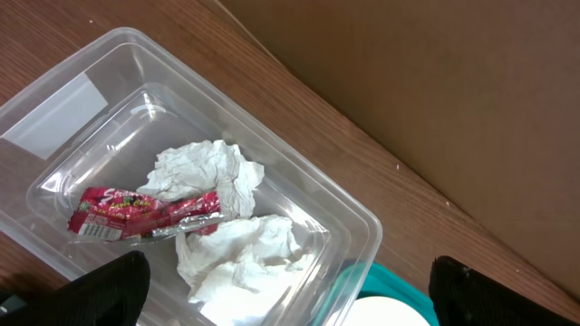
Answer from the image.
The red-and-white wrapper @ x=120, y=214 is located 256 mm from the end effector's fingertips.
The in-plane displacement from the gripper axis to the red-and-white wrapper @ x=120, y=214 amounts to 169 mm left and 99 mm down.
